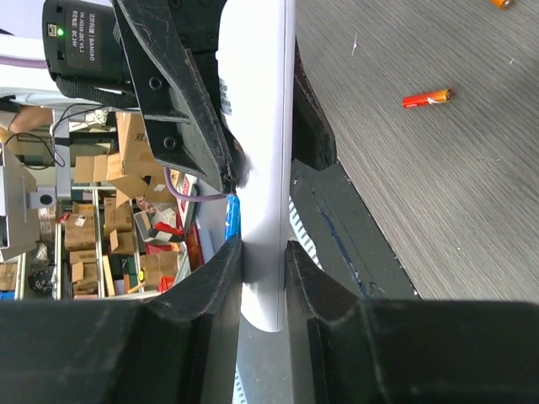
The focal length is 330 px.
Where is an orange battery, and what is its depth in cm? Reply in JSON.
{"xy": [442, 96], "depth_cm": 26.4}
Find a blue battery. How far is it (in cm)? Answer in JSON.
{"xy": [232, 225], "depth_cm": 14.1}
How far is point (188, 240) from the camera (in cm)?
77.8
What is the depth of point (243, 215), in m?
0.124
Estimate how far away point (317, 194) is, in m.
0.418
